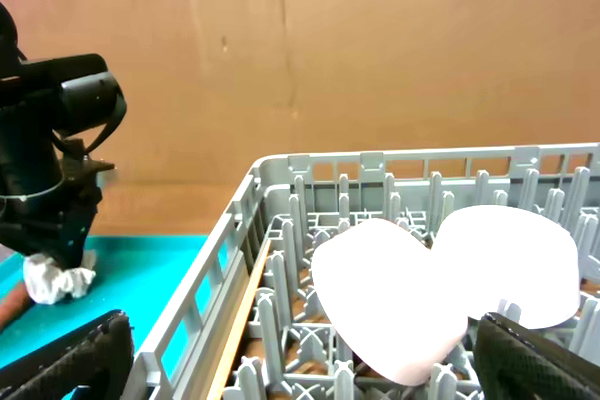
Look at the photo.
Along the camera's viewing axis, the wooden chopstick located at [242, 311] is 32 centimeters out.
